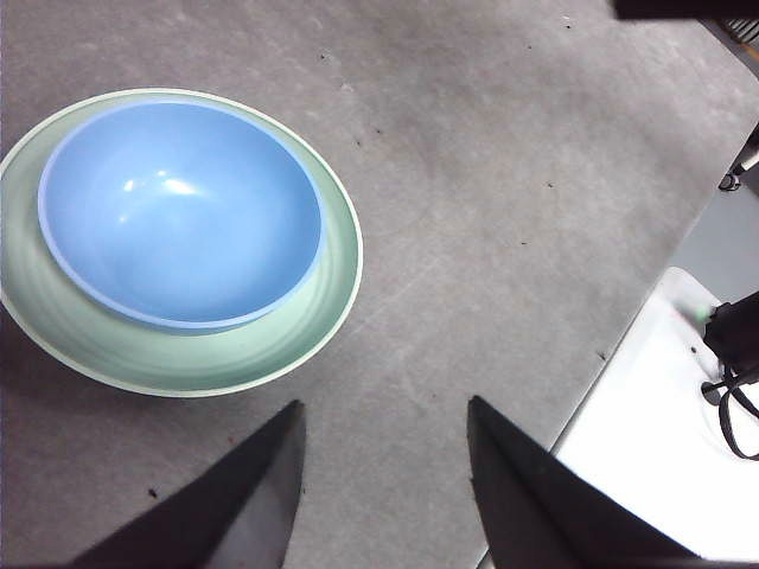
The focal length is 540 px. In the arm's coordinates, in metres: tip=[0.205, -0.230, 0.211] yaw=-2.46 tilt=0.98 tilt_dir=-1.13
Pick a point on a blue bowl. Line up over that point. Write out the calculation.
Blue bowl: at (183, 218)
Where the gripper would land: (268, 537)
Error right in the picture ≈ -0.074 m
Error up in the picture ≈ 0.168 m
Picture right, in the arm's axes = (cos(yaw), sin(yaw)) = (cos(-2.46), sin(-2.46)) = (-0.777, -0.630)
Picture up, in the arm's axes = (-sin(yaw), cos(yaw)) = (0.630, -0.777)
Move = error right × picture right + error up × picture up = -0.074 × (-0.777, -0.630) + 0.168 × (0.630, -0.777) = (0.163, -0.084) m
Target = tip + move = (0.205, -0.230) + (0.163, -0.084) = (0.368, -0.314) m
Length of the move = √(0.163² + (-0.084)²) = 0.183 m
Lined up already (within 0.02 m)? 0.183 ≥ 0.02, so no
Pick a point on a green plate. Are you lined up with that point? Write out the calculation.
Green plate: at (122, 355)
Where the gripper would land: (268, 537)
Error right in the picture ≈ -0.082 m
Error up in the picture ≈ 0.070 m
Picture right, in the arm's axes = (cos(yaw), sin(yaw)) = (cos(-2.46), sin(-2.46)) = (-0.777, -0.630)
Picture up, in the arm's axes = (-sin(yaw), cos(yaw)) = (0.630, -0.777)
Move = error right × picture right + error up × picture up = -0.082 × (-0.777, -0.630) + 0.070 × (0.630, -0.777) = (0.108, -0.003) m
Target = tip + move = (0.205, -0.230) + (0.108, -0.003) = (0.313, -0.233) m
Length of the move = √(0.108² + (-0.003)²) = 0.108 m
Lined up (within 0.02 m)? 0.108 ≥ 0.02, so no
